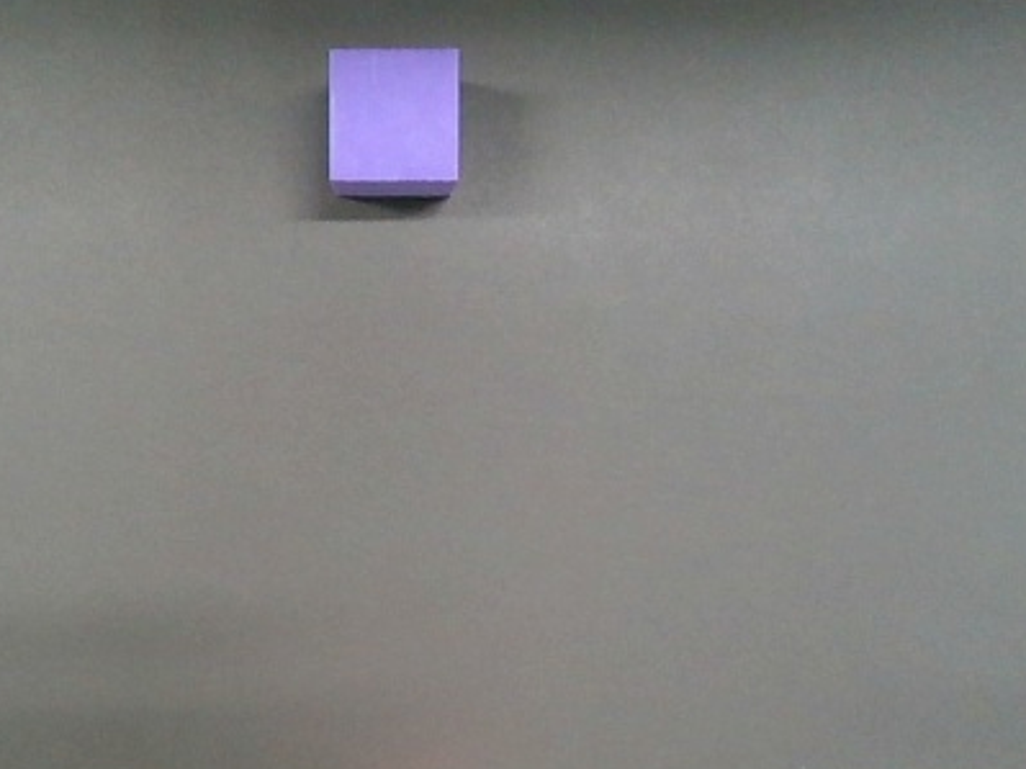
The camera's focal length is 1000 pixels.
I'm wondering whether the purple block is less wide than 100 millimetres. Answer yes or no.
yes
